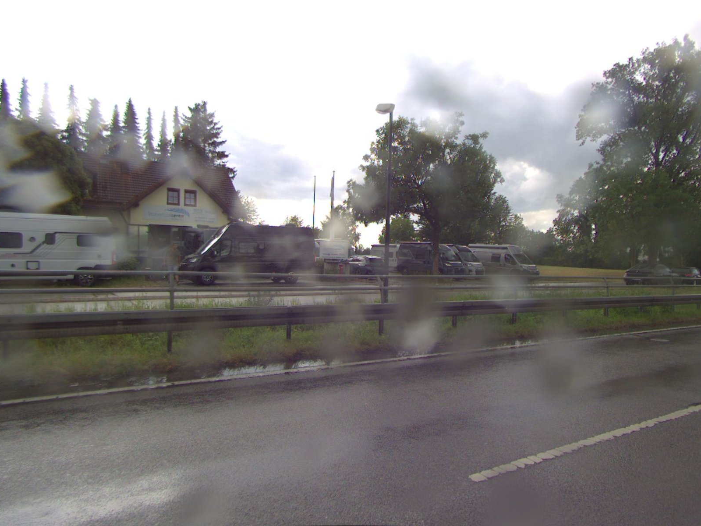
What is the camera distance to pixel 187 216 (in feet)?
101

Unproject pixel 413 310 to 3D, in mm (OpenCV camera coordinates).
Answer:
(1274, 921, 8683)

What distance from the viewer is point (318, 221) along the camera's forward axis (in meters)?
73.6

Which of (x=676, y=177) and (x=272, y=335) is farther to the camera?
(x=676, y=177)

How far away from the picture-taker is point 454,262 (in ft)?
96.2

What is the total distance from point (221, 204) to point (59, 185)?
13.3 meters

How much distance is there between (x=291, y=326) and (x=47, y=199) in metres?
15.8

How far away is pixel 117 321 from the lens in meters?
6.04

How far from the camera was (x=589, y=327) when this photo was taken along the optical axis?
10.9 m

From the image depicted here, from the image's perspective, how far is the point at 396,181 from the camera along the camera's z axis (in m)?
25.9

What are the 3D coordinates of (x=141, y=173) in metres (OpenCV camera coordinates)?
(-15.41, -6.35, 31.88)

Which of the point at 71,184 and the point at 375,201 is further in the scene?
the point at 375,201

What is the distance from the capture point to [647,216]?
41488 millimetres

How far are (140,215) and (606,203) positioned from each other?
1768 inches

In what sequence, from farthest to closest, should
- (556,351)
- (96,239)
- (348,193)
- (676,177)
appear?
(676,177) > (348,193) > (96,239) > (556,351)

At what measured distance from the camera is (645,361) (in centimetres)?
697

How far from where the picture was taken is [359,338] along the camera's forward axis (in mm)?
7977

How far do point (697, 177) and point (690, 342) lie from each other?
4509 centimetres

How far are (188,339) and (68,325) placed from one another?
1864 mm

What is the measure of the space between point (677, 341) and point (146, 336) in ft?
34.1

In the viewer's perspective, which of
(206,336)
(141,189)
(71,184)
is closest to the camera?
(206,336)

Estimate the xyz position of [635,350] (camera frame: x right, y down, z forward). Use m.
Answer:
(5.34, 1.56, 8.06)

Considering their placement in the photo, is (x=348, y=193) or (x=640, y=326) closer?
(x=640, y=326)
